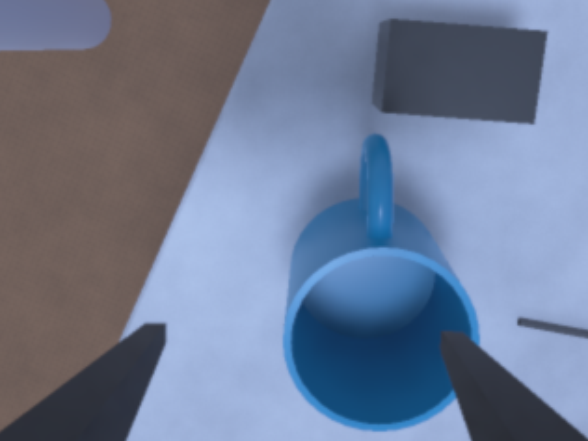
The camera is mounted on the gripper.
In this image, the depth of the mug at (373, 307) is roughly 34.2 centimetres.
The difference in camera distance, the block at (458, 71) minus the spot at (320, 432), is -9.5 centimetres.
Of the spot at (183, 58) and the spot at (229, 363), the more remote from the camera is the spot at (183, 58).
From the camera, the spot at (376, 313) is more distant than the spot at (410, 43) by 7.5 centimetres.
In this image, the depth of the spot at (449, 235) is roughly 33.6 centimetres.
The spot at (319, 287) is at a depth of 34.0 centimetres.
